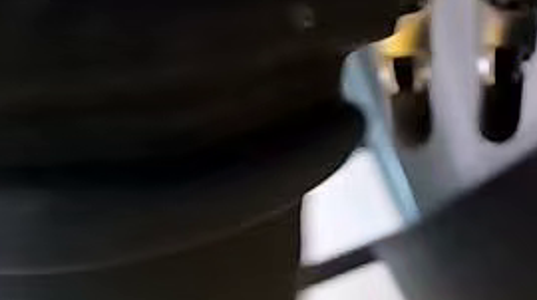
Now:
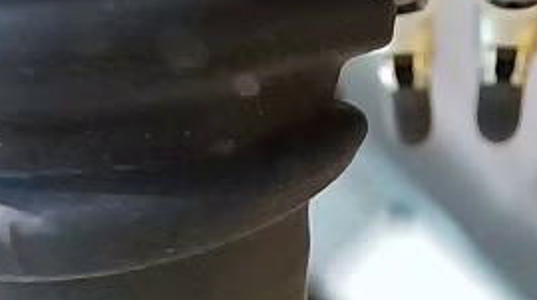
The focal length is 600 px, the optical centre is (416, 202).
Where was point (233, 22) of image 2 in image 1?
on the gripper
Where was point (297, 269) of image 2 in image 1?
on the gripper
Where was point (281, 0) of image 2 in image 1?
on the gripper
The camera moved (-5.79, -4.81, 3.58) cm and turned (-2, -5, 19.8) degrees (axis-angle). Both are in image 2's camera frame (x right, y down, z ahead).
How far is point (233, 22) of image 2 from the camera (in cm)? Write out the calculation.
Match in image 1: it moves with the camera, so can't triangulate
Estimated depth ≈ 4.9 cm
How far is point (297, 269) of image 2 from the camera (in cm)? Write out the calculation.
Match in image 1: it moves with the camera, so can't triangulate
Estimated depth ≈ 7.2 cm
